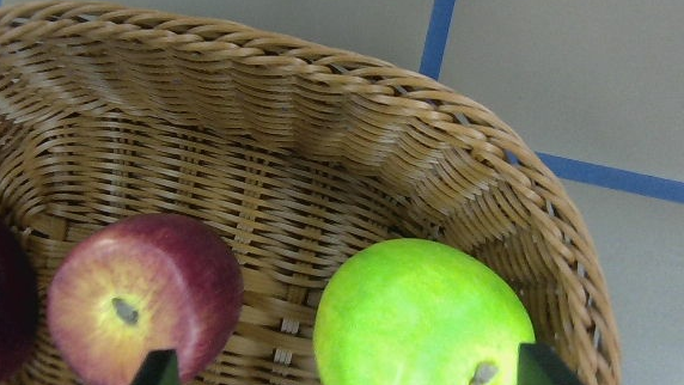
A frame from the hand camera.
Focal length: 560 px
For the arm to point straight at the blue tape grid at x=573, y=170, its up/down shift in the gripper's own frame is 41 millimeters up.
Measured sideways from the fingers, the position of the blue tape grid at x=573, y=170 is 114 millimeters to the right.
Relative to the camera, the blue tape grid at x=573, y=170 sits at a depth of 260 millimeters.
